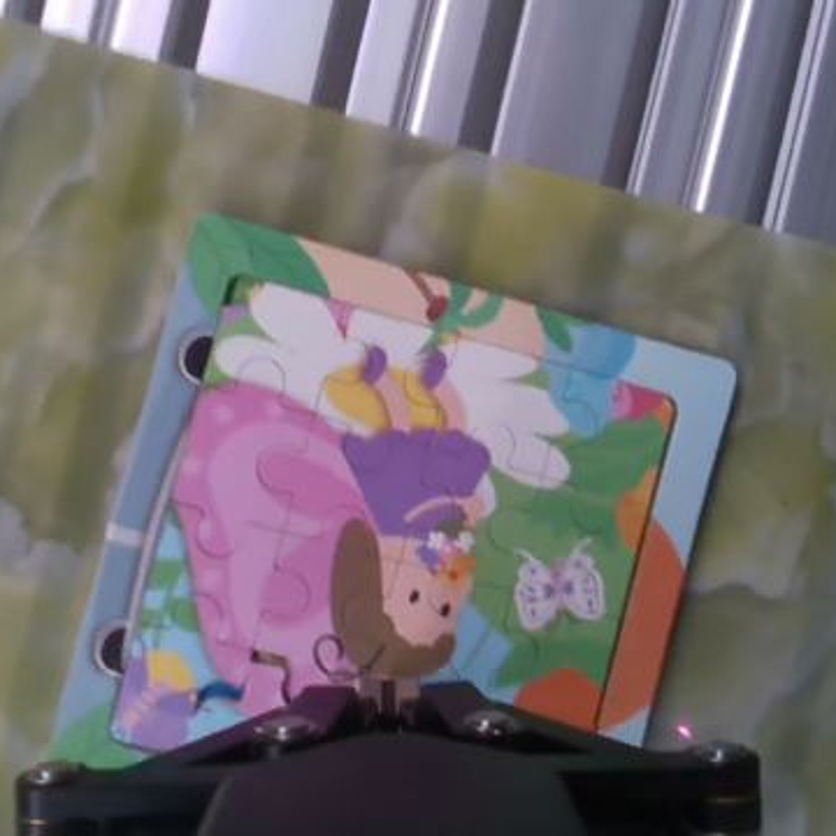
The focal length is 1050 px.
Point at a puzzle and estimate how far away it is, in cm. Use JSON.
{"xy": [419, 472], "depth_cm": 27.6}
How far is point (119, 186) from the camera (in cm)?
27.5
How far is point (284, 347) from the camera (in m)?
0.27
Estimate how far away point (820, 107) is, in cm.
29.4
